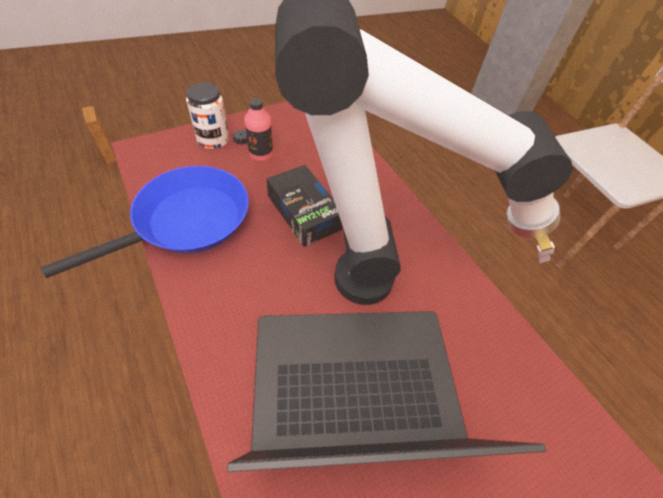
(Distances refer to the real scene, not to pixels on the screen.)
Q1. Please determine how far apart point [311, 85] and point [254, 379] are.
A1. Approx. 48.0 centimeters

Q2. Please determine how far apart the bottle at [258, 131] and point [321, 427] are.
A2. Approx. 65.3 centimeters

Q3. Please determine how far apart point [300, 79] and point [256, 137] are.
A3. Approx. 57.4 centimeters

